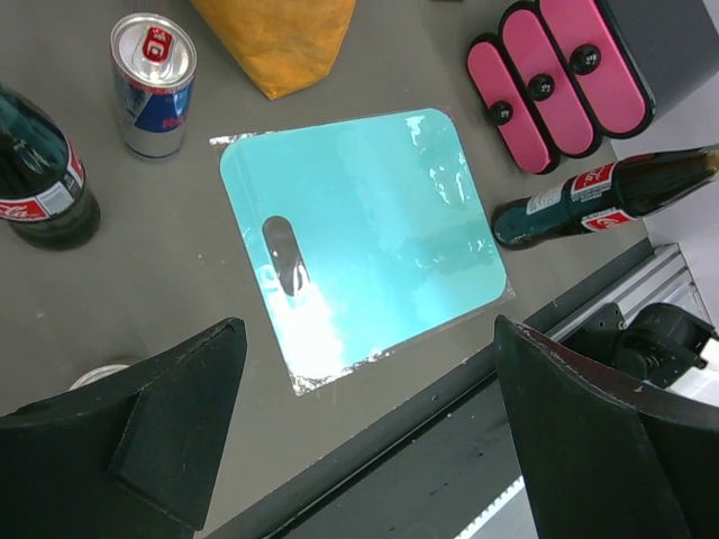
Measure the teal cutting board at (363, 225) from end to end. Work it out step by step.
Actual size ≈ 25.3 cm
Edge pixels: (328, 125), (404, 341)
Size in the image = sqrt((404 - 328)^2 + (341 - 125)^2) = 229 px
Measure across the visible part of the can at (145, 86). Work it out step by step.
Actual size ≈ 5.2 cm
Edge pixels: (116, 88), (192, 83)
Size in the image = sqrt((192 - 116)^2 + (88 - 83)^2) = 76 px
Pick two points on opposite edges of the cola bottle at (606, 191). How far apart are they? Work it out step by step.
Actual size ≈ 6.2 cm
Edge pixels: (598, 168), (618, 225)
Size in the image = sqrt((618 - 598)^2 + (225 - 168)^2) = 60 px
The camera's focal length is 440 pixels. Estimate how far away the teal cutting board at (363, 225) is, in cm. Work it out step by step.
Depth = focal length * actual size / size in the image = 440 * 25.3 / 229 = 48.6 cm
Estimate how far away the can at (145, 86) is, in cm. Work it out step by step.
Depth = focal length * actual size / size in the image = 440 * 5.2 / 76 = 30.1 cm
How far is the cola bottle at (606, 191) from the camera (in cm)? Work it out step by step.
Depth = focal length * actual size / size in the image = 440 * 6.2 / 60 = 45.5 cm
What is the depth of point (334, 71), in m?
0.497
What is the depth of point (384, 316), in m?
0.479
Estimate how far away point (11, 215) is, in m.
0.248
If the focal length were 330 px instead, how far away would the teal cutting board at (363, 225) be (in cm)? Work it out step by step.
Depth = focal length * actual size / size in the image = 330 * 25.3 / 229 = 36.5 cm
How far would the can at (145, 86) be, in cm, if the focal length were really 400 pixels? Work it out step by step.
Depth = focal length * actual size / size in the image = 400 * 5.2 / 76 = 27.4 cm
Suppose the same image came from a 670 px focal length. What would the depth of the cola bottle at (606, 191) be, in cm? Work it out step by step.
Depth = focal length * actual size / size in the image = 670 * 6.2 / 60 = 69.2 cm
